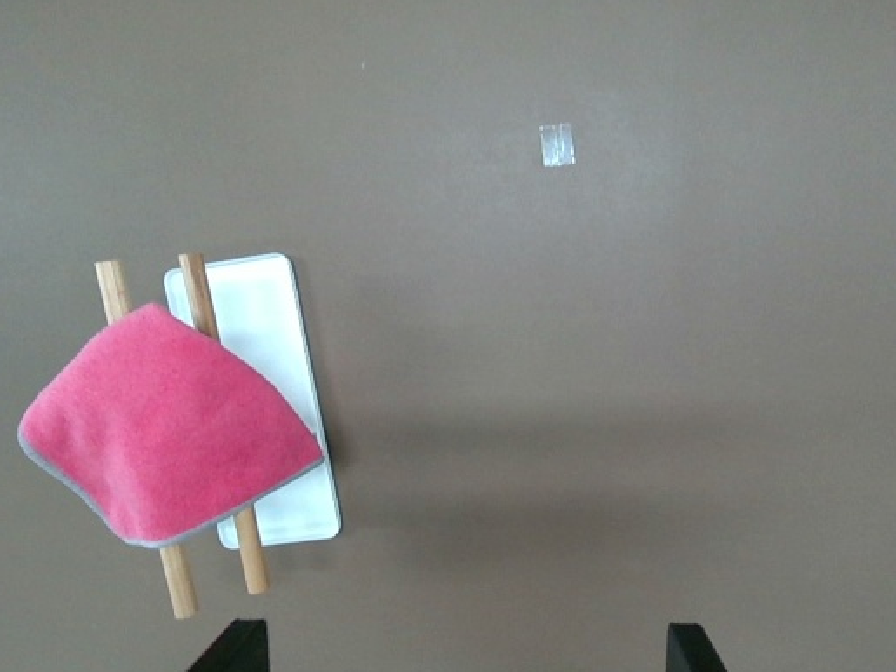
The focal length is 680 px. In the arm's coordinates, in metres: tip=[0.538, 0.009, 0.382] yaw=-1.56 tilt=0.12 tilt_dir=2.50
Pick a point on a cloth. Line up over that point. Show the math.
Cloth: at (160, 425)
Going straight down, the gripper lands at: (535, 370)
Gap right in the image: about -0.229 m
Gap up in the image: about -0.010 m
Image right, in the arm's axes = (cos(yaw), sin(yaw)) = (cos(-1.56), sin(-1.56)) = (0.011, -1.000)
Image up, in the arm's axes = (-sin(yaw), cos(yaw)) = (1.000, 0.011)
Move = gap right * image right + gap up * image up = -0.229 * (0.011, -1.000) + (-0.010) * (1.000, 0.011) = (-0.013, 0.229) m
New position = tip + move = (0.538, 0.009) + (-0.013, 0.229) = (0.525, 0.238) m
Distance to move = sqrt((-0.013)^2 + 0.229^2) = 0.229 m
Already lined up (within 0.02 m)? 0.229 >= 0.02, so no
